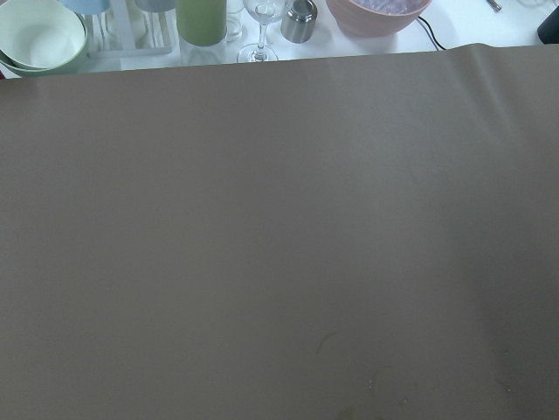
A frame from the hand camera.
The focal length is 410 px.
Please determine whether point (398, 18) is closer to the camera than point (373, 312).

No.

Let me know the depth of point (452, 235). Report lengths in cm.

51.0

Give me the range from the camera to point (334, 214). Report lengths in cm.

49.6

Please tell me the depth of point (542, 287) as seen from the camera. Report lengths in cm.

50.2

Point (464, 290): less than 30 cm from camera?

No.

